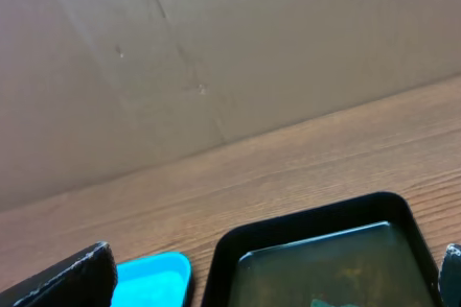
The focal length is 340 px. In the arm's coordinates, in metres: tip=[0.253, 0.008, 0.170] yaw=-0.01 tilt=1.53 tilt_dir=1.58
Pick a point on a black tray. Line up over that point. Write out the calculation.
Black tray: at (340, 253)
Going straight down, the gripper lands: below the image
Offset right in the image ≈ 0.000 m
Offset up in the image ≈ 0.172 m
Image right, in the arm's axes = (cos(yaw), sin(yaw)) = (cos(-0.01), sin(-0.01)) = (1.000, -0.010)
Image up, in the arm's axes = (-sin(yaw), cos(yaw)) = (0.010, 1.000)
Move = offset right * image right + offset up * image up = 0.000 * (1.000, -0.010) + 0.172 * (0.010, 1.000) = (0.002, 0.172) m
Target = tip + move = (0.253, 0.008) + (0.002, 0.172) = (0.255, 0.180) m
Length of the move = sqrt(0.002^2 + 0.172^2) = 0.172 m
Lined up before the move (within 0.02 m)? 0.172 >= 0.02, so no
